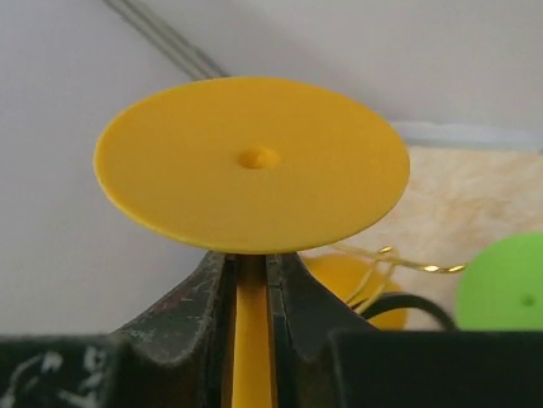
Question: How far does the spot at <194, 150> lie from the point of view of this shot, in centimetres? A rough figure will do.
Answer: 12 cm

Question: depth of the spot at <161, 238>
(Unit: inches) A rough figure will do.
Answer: 36 in

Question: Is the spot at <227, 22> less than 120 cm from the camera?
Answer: yes

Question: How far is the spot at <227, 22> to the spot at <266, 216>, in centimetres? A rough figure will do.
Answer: 70 cm

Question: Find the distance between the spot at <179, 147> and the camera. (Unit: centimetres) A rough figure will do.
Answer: 12 cm

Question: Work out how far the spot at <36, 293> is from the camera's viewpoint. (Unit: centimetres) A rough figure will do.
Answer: 79 cm

